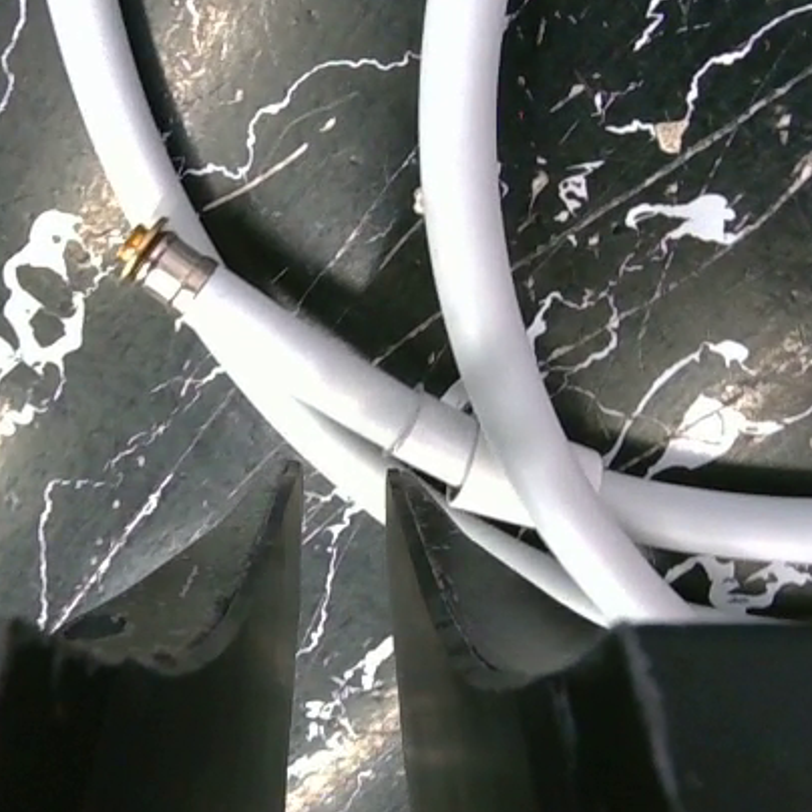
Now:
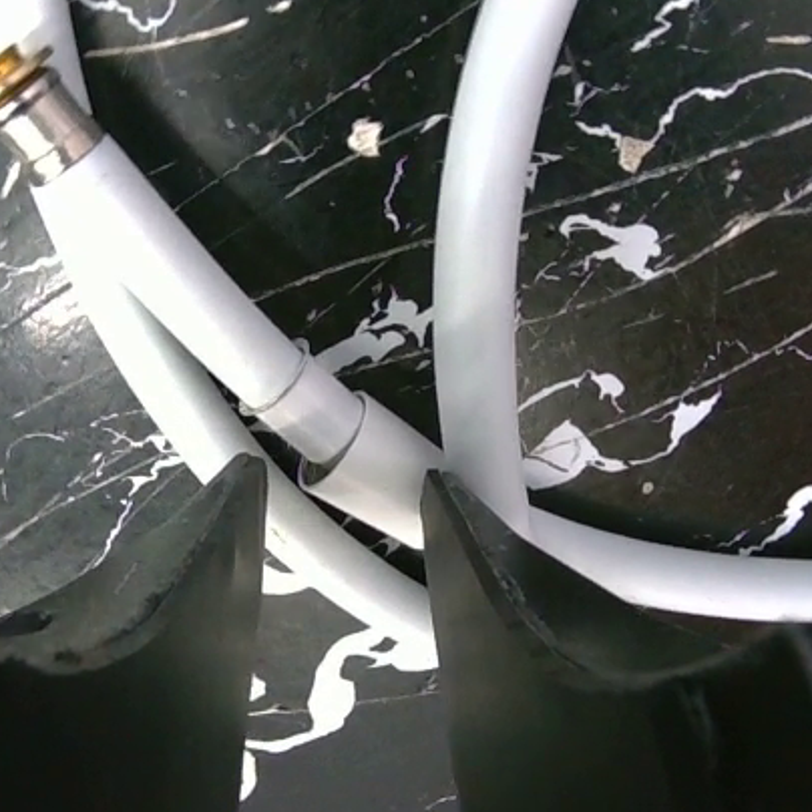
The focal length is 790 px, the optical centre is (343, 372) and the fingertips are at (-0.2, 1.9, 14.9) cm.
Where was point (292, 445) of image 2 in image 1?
[434, 475]
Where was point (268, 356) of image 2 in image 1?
[388, 405]
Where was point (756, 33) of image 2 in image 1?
out of view
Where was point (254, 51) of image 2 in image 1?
[320, 164]
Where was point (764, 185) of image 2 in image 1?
out of view
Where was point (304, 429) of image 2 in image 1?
[434, 459]
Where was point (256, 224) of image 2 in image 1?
[363, 296]
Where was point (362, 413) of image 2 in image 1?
[476, 434]
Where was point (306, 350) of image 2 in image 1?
[422, 392]
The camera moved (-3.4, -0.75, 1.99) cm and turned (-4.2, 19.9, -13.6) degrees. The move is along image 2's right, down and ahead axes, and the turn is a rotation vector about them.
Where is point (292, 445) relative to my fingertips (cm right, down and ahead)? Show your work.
Same point in image 1: (434, 475)
Lens distortion: small
Corrected for the turn = (434, 475) rotated by (4.2, -19.9, 13.6) degrees = (138, 404)
Shift in x = 138 − 292 = -154 px
Pixels from centre = 138 − 343 = -205 px
Depth = (focal length × move right − pixels from centre × move ahead) / shift = (790 × (-3.4) − (-205) × 1.99) / (-154) = (-2686 − (-407.95)) / (-154) = -2278.05 / (-154) = 14.8 cm
Right of the camera = (x − centre x) × depth / focal length = (292 − 343) × 14.8 / 790 = -1.0 cm
Down from the camera = (y − centre y) × depth / focal length = (445 − 372) × 14.8 / 790 = 1.4 cm
Offset = (right, down, depth) − fingertips = (-1.0, 1.4, 14.8) − (-0.2, 1.9, 14.9) = (-0.8, -0.5, -0.1) cm
Between the fingers? yes
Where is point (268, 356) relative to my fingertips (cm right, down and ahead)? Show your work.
Same point in image 1: (388, 405)
Lens distortion: small
Corrected for the turn = (388, 405) rotated by (4.2, -19.9, 13.6) degrees = (107, 324)
Shift in x = 107 − 268 = -161 px
Pixels from centre = 107 − 343 = -236 px
Depth = (focal length × move right − pixels from centre × move ahead) / shift = (790 × (-3.4) − (-236) × 1.99) / (-161) = (-2686 − (-469.64)) / (-161) = -2216.36 / (-161) = 13.8 cm
Right of the camera = (x − centre x) × depth / focal length = (268 − 343) × 13.8 / 790 = -1.3 cm
Down from the camera = (y − centre y) × depth / focal length = (356 − 372) × 13.8 / 790 = -0.3 cm
Offset = (right, down, depth) − fingertips = (-1.3, -0.3, 13.8) − (-0.2, 1.9, 14.9) = (-1.1, -2.2, -1.1) cm
Between the fingers? no
